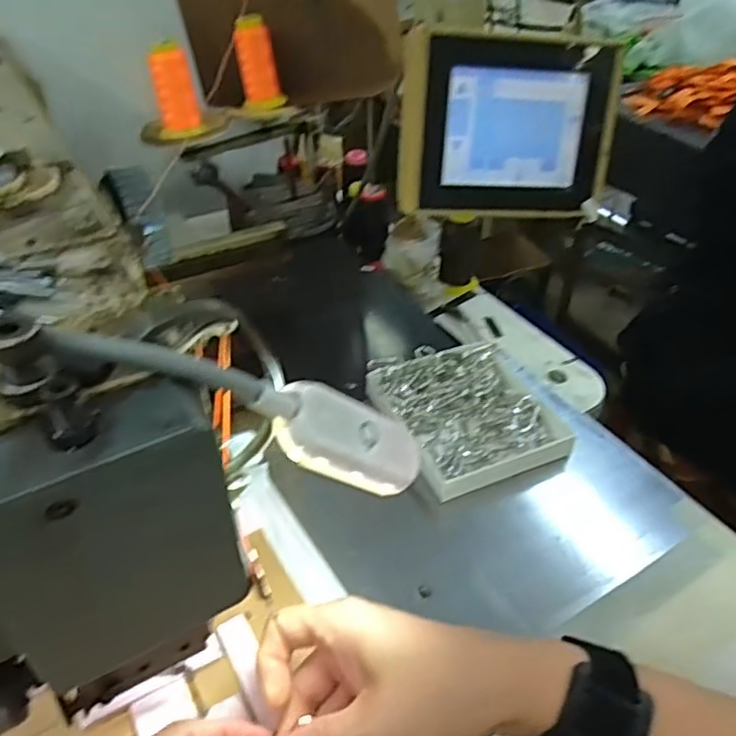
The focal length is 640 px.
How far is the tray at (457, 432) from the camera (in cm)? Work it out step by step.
Endpoints: (370, 363), (571, 452)
Physical size ≈ 18.3 cm
Apparent size = √((571 - 370)² + (452 - 363)²) = 220 px
Depth = focal length × physical size / apparent size = 640 × 18.3 / 220 = 53.2 cm
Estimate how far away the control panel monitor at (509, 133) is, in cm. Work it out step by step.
Endpoints: (400, 117), (617, 117)
Physical size ≈ 17.7 cm
Apparent size = 617 - 400 = 217 px
Depth = focal length × physical size / apparent size = 640 × 17.7 / 217 = 52.2 cm
